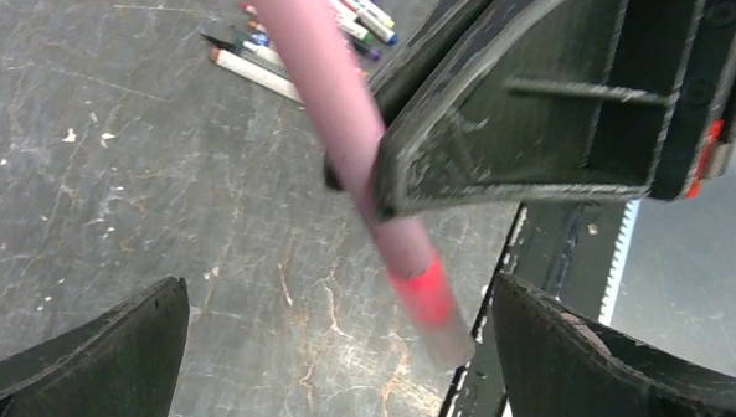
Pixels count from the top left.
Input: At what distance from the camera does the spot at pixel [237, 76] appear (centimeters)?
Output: 45.0 cm.
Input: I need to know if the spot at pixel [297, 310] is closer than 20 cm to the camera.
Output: No
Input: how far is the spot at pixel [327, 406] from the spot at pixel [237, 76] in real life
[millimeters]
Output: Straight line: 276 mm.
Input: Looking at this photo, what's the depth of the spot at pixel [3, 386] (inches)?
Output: It's roughly 2.9 in from the lens.
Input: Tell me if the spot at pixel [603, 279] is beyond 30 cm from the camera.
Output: Yes
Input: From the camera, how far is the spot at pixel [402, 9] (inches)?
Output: 21.8 in or so.
